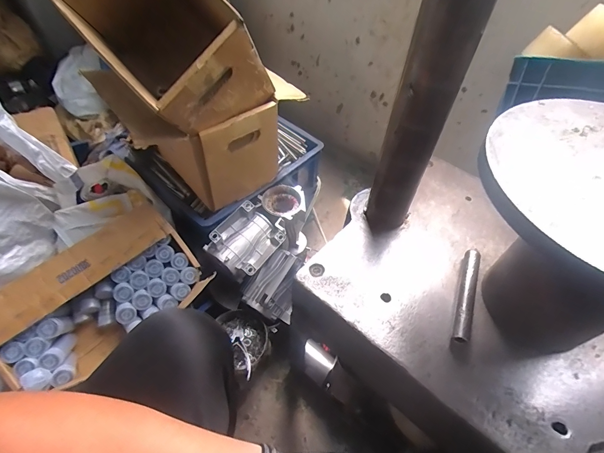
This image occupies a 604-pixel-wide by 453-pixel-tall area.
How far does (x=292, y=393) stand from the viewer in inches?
30.36

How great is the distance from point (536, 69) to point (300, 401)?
0.789m

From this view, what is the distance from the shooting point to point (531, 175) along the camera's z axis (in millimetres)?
316

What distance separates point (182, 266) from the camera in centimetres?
70.3

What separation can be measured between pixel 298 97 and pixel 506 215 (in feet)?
1.713

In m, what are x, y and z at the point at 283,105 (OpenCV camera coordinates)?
(-0.073, -0.462, 1.281)

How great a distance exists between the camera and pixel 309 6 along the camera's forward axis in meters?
1.089

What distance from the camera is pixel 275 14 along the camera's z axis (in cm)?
118.0

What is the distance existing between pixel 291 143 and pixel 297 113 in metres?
0.476

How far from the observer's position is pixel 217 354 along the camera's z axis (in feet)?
1.258

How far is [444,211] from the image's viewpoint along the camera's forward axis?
1.831ft

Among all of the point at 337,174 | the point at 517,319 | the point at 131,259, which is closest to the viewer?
the point at 517,319

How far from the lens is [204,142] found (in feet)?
1.995

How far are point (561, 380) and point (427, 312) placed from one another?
163 millimetres

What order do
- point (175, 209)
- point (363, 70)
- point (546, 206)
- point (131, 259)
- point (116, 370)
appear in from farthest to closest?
1. point (363, 70)
2. point (175, 209)
3. point (131, 259)
4. point (116, 370)
5. point (546, 206)

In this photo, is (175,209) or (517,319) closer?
(517,319)

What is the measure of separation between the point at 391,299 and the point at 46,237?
786mm

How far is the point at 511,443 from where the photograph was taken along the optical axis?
355mm

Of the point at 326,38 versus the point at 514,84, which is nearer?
the point at 514,84

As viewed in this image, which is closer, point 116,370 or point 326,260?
point 116,370

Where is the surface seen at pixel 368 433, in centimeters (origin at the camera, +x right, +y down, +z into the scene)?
(14.0, 43.4, 70.1)

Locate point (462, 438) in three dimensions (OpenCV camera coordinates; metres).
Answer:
(0.301, 0.398, 0.626)

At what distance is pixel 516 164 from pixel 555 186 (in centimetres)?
3.8
